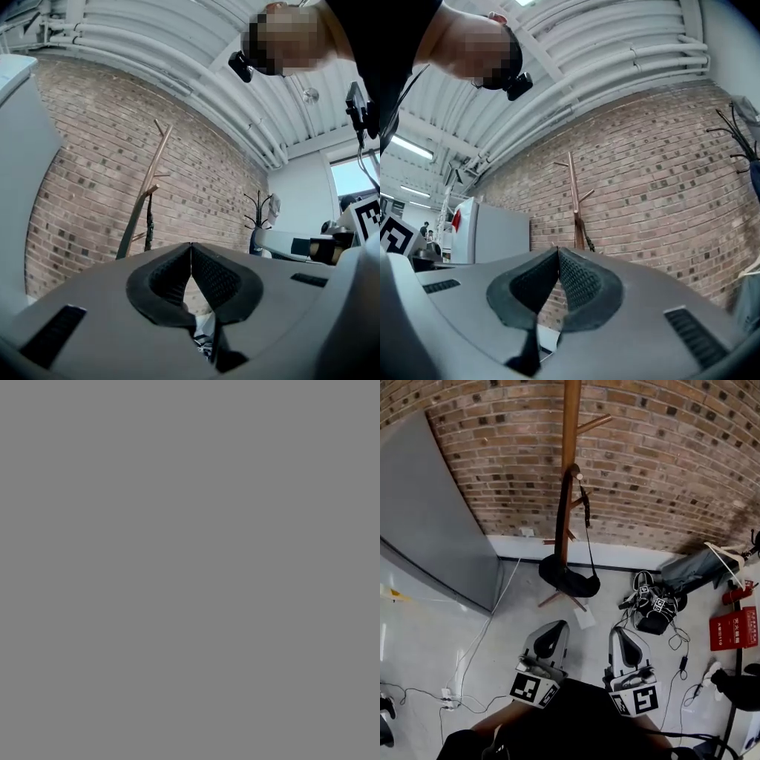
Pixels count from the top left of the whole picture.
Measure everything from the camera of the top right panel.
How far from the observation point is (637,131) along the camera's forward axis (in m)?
0.828

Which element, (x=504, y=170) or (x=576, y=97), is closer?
(x=576, y=97)

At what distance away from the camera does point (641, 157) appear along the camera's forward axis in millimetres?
761

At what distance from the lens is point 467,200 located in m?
0.577

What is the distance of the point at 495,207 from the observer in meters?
0.693

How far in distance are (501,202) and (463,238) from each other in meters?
1.002

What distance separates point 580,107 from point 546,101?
476 millimetres

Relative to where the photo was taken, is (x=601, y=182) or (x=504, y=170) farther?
(x=504, y=170)

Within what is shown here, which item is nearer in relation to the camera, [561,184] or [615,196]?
[615,196]

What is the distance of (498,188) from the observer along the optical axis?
1570 millimetres

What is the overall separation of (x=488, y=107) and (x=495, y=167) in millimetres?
1123

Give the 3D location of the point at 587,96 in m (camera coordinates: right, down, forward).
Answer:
(0.227, -1.039, 1.034)

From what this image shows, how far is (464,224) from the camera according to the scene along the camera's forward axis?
50.8 centimetres

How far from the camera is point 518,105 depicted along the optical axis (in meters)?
1.241

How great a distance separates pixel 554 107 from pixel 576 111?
302 millimetres

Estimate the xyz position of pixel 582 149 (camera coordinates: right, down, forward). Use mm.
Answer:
(126, -381, 1026)

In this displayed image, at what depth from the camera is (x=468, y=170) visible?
1.709m
